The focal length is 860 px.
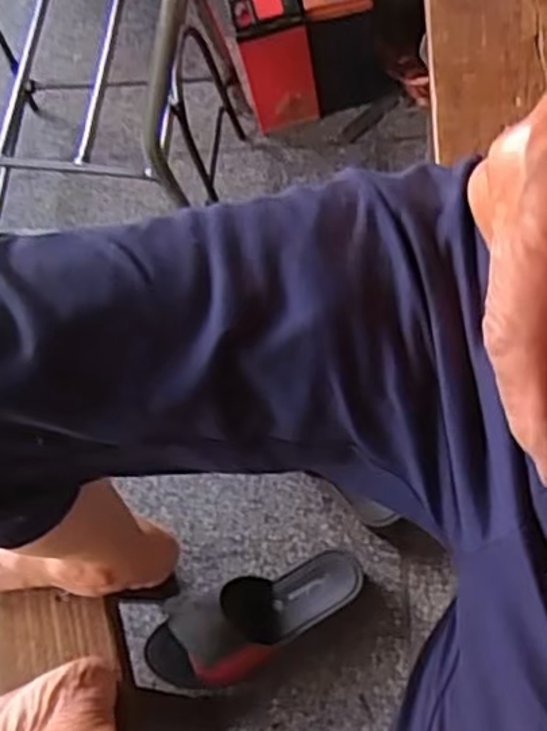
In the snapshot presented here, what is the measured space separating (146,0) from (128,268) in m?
0.867

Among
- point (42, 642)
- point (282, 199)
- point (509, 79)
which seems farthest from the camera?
point (42, 642)

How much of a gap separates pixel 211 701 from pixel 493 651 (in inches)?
20.76

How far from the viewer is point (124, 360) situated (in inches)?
14.62

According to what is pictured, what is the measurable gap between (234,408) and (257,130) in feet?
2.455

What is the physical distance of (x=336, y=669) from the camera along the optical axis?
84.1 centimetres

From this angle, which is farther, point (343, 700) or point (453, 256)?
point (343, 700)

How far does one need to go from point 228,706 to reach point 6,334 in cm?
58.8

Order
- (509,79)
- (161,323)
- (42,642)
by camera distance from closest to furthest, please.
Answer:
1. (161,323)
2. (509,79)
3. (42,642)

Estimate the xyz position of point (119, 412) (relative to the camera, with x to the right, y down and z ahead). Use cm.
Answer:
(-6.6, 2.1, 37.7)

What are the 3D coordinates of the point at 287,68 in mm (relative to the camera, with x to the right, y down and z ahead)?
(17, -327, 987)

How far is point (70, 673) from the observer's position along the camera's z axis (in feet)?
2.105

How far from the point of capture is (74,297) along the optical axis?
0.370 m

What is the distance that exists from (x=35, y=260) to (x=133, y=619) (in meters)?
0.592

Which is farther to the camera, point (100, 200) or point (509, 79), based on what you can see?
point (100, 200)

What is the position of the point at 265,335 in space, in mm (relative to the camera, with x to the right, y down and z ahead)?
(-3, -12, 376)

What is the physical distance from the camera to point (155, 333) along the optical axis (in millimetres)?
373

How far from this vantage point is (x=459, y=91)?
60.1 cm

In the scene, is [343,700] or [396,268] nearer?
[396,268]

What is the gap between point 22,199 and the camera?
42.21 inches

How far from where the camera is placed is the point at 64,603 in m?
0.716

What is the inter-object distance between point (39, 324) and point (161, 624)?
0.583 meters

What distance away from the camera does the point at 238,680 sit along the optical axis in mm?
845
